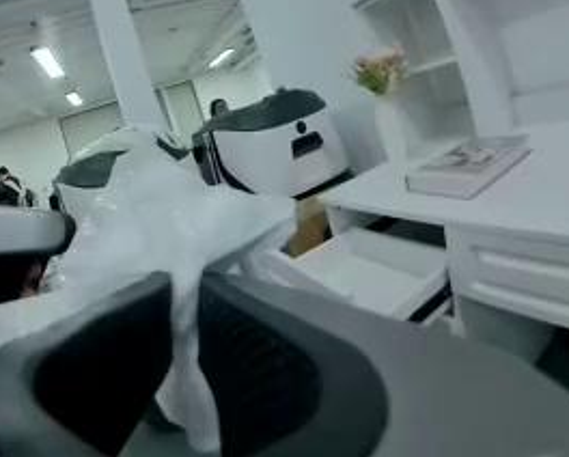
| sensor-to-drawer seen at (380, 264) distance (cm) | 96.0 |
| viewer distance to the point at (401, 248) (cm) | 87.4 |
| depth of the point at (345, 111) (cm) | 163.7 |
| line length the point at (238, 100) to the drawer seen at (380, 264) (cm) | 435.0 |
| the point at (488, 119) depth (cm) | 85.1 |
| dist the point at (345, 111) to the point at (281, 121) (cm) | 50.2 |
| d(the point at (488, 119), the point at (401, 248)) (cm) | 42.2 |
